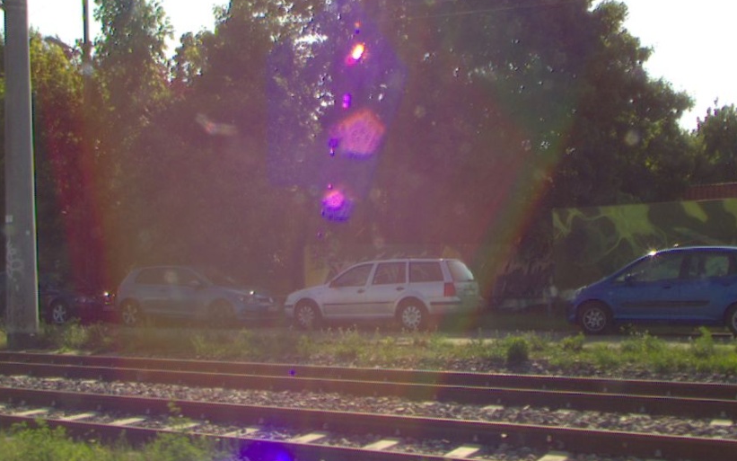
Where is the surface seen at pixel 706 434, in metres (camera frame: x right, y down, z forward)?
(2.48, 1.45, 6.68)

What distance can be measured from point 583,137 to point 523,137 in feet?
6.75

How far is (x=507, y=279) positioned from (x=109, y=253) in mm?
17720

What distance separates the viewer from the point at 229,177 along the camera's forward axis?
78.3ft

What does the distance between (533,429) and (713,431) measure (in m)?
1.31

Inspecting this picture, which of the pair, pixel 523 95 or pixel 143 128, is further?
pixel 523 95

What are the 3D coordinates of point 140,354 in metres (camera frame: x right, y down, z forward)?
(-3.59, 1.87, 13.54)

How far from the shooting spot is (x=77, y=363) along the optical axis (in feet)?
42.9

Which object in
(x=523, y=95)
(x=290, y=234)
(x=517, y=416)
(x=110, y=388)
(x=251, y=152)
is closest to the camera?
(x=517, y=416)

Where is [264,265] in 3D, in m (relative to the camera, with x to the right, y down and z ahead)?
(-3.25, 1.03, 26.90)

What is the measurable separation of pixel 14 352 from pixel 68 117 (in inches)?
488

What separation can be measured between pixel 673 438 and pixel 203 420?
386 centimetres

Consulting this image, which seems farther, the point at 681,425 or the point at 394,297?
the point at 394,297

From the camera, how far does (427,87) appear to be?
95.7 ft

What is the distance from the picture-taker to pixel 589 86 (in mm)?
32518

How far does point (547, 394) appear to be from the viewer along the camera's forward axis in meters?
9.58

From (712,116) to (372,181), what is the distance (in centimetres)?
4638

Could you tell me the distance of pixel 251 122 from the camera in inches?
1048

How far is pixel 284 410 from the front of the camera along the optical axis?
7385 mm

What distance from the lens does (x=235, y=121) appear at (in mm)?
25161

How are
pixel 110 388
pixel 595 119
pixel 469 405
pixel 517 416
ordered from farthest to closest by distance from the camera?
pixel 595 119 > pixel 110 388 > pixel 469 405 > pixel 517 416

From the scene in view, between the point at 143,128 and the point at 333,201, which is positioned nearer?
the point at 143,128

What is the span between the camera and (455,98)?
3222 cm
